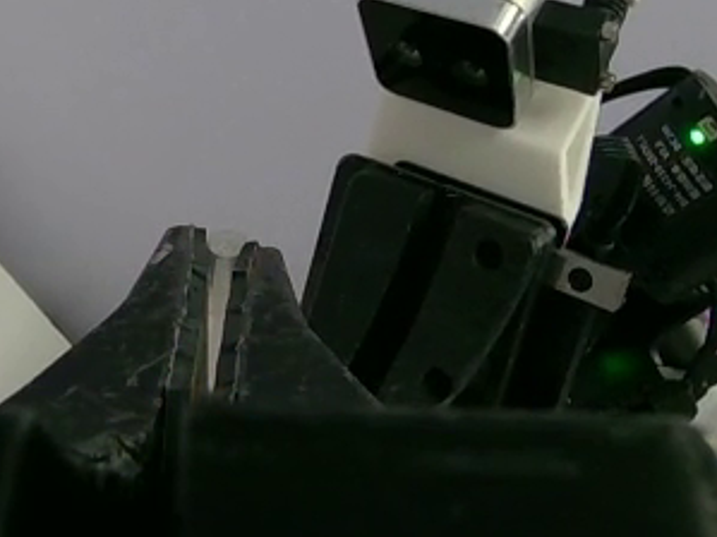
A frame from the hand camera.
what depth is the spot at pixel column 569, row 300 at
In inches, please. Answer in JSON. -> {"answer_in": 10.0}
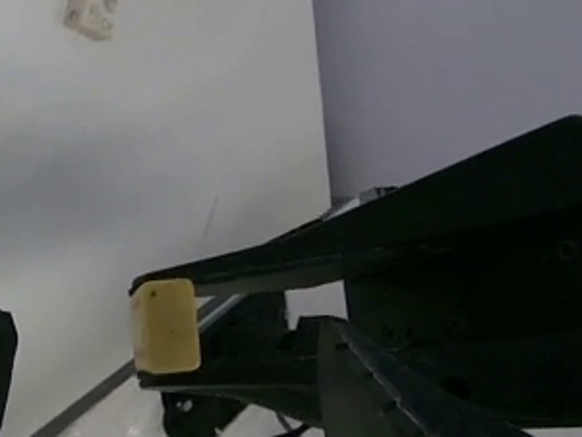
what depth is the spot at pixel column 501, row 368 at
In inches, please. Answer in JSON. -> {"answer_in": 7.2}
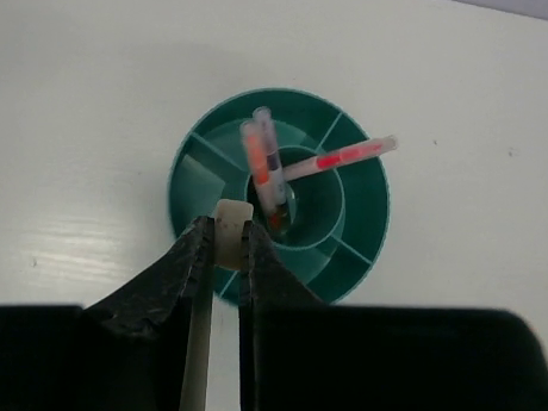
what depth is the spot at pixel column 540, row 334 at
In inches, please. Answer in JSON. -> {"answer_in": 17.9}
